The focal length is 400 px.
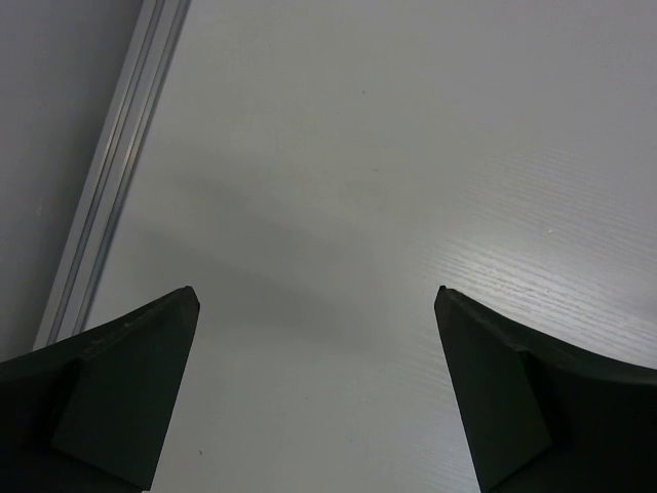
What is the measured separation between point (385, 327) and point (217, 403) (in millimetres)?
128

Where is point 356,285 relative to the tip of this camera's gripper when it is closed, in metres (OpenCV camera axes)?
(0.023, 0.007, 0.118)

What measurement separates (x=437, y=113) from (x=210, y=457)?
0.920ft

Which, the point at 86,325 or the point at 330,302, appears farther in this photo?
the point at 86,325

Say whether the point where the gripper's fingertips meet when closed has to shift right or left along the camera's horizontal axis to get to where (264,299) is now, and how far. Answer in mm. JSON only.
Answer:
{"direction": "left", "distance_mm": 40}

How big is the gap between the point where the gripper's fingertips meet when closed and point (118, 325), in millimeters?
67

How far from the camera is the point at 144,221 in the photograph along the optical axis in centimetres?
28.4

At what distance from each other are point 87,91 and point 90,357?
0.299 metres

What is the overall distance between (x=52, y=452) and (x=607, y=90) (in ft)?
1.041

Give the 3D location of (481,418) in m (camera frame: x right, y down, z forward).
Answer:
(0.039, 0.045, 0.104)

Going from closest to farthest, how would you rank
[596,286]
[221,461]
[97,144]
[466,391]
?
[466,391] → [596,286] → [221,461] → [97,144]

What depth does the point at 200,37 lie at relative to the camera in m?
0.279

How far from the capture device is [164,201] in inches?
11.10

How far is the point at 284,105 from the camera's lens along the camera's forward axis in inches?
10.74

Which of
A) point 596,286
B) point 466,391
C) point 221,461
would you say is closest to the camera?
point 466,391

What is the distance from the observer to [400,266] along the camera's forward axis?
0.868ft

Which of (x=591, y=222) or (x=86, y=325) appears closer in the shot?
(x=591, y=222)

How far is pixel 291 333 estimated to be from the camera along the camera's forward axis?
272 millimetres

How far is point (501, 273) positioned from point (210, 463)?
236mm

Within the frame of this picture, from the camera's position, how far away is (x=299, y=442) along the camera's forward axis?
0.892 ft

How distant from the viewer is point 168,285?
28.2cm

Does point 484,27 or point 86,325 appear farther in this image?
point 86,325

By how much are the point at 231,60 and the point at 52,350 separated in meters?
0.243

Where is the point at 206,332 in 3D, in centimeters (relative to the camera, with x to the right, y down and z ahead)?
(-8.7, 5.9, 27.9)

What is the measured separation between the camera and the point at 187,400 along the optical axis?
0.919 feet

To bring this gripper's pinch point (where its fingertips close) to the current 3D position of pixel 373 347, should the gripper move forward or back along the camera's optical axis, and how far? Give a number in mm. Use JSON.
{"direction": "forward", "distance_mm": 117}

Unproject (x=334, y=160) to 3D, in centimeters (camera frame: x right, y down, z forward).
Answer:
(0.1, -5.8, 26.9)
